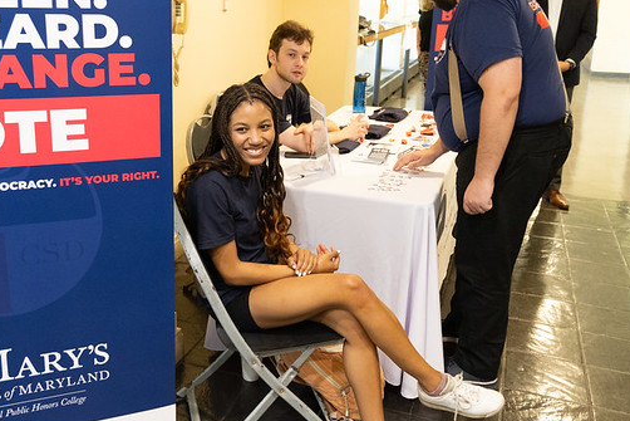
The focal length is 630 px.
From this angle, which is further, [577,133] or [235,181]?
[577,133]

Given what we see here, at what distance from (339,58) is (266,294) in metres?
3.28

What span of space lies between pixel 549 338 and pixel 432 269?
946 millimetres

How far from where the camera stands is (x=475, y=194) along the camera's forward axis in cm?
212

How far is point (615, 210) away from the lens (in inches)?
174

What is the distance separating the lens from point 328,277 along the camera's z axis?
5.89 feet

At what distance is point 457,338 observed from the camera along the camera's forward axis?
2665mm

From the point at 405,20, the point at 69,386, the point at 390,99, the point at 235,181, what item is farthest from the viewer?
the point at 405,20

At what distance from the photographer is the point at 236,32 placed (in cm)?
405

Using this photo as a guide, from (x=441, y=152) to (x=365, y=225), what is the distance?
46cm

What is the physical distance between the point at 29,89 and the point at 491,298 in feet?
5.57

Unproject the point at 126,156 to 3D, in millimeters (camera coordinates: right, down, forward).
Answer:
(-382, -109, 1247)

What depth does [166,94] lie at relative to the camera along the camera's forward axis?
126 cm

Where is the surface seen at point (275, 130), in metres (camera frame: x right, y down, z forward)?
(-0.12, -0.24, 1.85)

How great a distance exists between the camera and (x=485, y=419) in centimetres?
225

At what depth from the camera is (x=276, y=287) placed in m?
1.80

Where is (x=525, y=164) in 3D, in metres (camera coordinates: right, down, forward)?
(0.68, -0.15, 2.11)

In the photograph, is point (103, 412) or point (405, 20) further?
point (405, 20)

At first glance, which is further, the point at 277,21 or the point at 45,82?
the point at 277,21

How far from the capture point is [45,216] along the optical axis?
47.9 inches

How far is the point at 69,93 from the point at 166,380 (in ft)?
2.26

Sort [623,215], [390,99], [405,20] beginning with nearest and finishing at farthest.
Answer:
[623,215] → [390,99] → [405,20]

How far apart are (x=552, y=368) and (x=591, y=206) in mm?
2237
